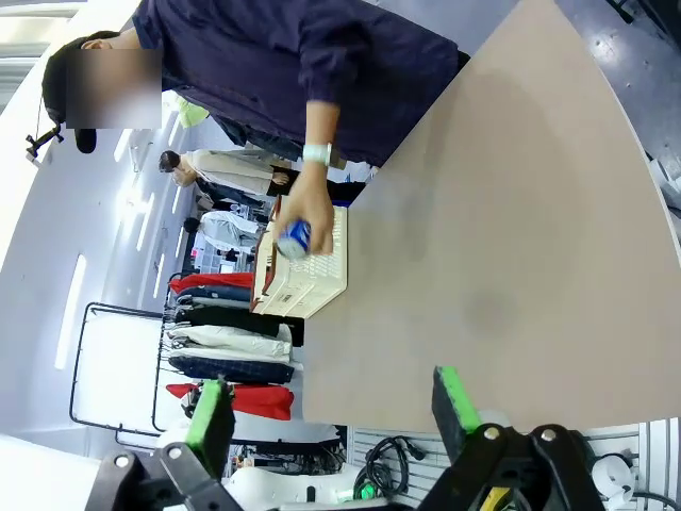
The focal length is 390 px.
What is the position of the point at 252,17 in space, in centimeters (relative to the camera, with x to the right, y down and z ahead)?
(-16.0, -45.8, 59.4)

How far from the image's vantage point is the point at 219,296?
2.31m

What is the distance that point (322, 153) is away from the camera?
2.049ft

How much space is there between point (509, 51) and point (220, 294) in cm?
213.8

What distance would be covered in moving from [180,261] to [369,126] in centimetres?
670.0

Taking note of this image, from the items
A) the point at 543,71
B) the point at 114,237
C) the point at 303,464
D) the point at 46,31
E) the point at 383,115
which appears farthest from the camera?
the point at 114,237

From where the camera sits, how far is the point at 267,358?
2185mm

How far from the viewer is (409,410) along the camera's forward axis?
63.9 centimetres

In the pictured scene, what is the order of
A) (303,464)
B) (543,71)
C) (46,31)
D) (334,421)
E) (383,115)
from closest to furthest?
1. (543,71)
2. (383,115)
3. (334,421)
4. (46,31)
5. (303,464)

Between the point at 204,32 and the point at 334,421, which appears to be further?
the point at 334,421

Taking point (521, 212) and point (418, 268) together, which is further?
point (418, 268)

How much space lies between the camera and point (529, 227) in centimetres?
44.0

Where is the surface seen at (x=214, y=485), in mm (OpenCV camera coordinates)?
(-31, 55, 81)

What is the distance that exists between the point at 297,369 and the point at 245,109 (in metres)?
1.83

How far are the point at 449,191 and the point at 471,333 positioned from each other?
245mm

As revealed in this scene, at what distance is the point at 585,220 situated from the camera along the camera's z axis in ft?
1.17

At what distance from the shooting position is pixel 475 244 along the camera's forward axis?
54.3cm

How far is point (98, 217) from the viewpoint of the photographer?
11.877ft

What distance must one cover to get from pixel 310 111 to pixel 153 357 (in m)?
2.67

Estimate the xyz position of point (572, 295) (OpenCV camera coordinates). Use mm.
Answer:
(253, 33, 362)

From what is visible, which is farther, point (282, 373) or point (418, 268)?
point (282, 373)

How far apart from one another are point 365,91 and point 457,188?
29.2 centimetres

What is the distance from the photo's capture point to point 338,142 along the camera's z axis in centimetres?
84.1
